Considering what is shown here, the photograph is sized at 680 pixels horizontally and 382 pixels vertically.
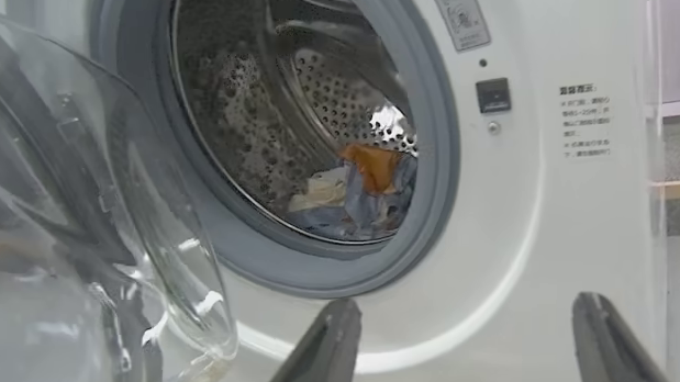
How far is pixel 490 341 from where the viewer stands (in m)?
0.435

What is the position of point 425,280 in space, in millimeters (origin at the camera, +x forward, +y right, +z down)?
(470, 74, 79)

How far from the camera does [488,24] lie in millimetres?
345

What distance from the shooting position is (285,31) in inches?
32.49

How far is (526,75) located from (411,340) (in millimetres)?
280

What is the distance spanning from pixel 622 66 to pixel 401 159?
0.344 metres

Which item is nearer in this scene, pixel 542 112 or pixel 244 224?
pixel 542 112

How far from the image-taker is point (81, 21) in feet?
1.685

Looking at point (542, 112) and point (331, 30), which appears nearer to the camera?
point (542, 112)

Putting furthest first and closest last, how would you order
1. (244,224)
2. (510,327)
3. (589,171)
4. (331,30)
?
(331,30), (244,224), (510,327), (589,171)

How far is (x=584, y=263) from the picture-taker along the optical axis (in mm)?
361

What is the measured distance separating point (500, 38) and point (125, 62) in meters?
0.330

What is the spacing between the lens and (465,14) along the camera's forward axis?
350 millimetres

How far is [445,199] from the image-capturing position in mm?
418

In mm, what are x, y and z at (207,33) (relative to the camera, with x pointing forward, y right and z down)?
(724, -157, -190)

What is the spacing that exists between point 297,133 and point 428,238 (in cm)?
46.1

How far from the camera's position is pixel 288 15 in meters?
0.810

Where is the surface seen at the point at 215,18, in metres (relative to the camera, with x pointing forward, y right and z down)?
(0.731, -0.148, -0.211)

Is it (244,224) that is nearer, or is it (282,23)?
(244,224)

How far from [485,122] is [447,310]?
181 mm

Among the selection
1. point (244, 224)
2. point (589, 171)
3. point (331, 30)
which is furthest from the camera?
point (331, 30)

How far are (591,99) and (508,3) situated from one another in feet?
0.256

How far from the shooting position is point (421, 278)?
47.2 cm
